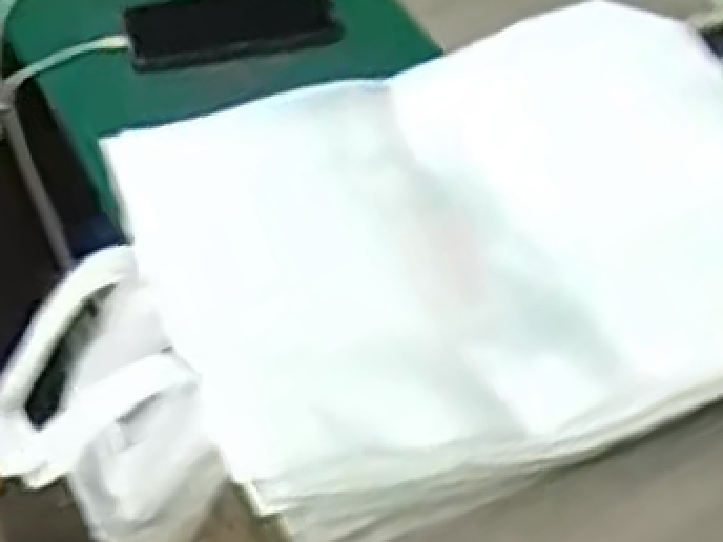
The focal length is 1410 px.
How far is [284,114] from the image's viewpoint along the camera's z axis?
37.76 inches

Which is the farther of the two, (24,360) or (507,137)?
(507,137)

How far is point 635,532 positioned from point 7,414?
0.379 meters

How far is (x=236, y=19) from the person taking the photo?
1.106 meters

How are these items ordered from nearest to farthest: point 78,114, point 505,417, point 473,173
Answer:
point 505,417 < point 473,173 < point 78,114

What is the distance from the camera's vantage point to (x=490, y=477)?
81.7cm

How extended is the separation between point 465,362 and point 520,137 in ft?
0.737

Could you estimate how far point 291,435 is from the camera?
2.640 feet

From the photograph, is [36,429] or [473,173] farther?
[473,173]

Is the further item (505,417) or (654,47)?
(654,47)

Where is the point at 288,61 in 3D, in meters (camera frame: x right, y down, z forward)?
(-0.058, -0.168, 1.131)

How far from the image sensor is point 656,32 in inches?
39.30

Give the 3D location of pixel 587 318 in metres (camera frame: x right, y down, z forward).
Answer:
(0.147, 0.031, 0.928)

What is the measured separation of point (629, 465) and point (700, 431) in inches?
2.12

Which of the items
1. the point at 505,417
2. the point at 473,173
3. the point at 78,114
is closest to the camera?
the point at 505,417

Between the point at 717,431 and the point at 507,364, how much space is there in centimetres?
14.6

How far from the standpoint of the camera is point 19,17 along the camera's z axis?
3.740 feet

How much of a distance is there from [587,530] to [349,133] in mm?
312

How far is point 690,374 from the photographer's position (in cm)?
83.7

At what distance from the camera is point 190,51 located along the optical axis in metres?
1.091

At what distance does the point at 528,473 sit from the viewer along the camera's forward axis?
2.710 feet

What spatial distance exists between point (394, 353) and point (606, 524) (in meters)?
0.160

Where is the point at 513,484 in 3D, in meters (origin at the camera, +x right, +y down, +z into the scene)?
(0.090, 0.126, 0.844)
